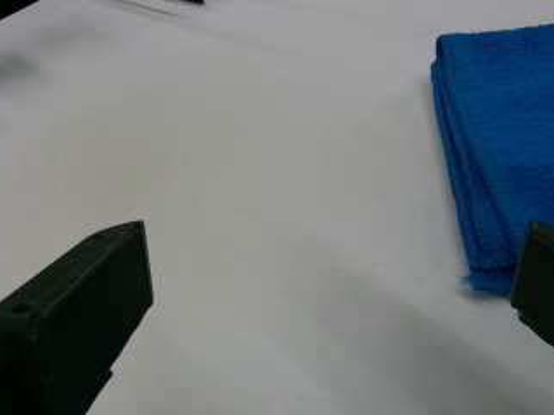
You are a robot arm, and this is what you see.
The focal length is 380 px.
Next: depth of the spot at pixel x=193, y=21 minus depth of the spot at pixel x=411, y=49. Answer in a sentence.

The difference in camera distance, the spot at pixel x=193, y=21 minus the spot at pixel x=411, y=49, is 4.5 inches.

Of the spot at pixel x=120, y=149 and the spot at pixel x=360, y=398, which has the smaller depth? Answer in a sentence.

Between the spot at pixel x=120, y=149 and the spot at pixel x=360, y=398, the one closer to the camera is the spot at pixel x=360, y=398.

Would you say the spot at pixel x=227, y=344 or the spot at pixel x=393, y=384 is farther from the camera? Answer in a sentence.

Checking the spot at pixel x=227, y=344 against the spot at pixel x=393, y=384, the farther from the camera turns out to be the spot at pixel x=227, y=344.

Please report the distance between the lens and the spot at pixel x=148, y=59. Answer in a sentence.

The spot at pixel x=148, y=59 sits 13.1 inches from the camera.

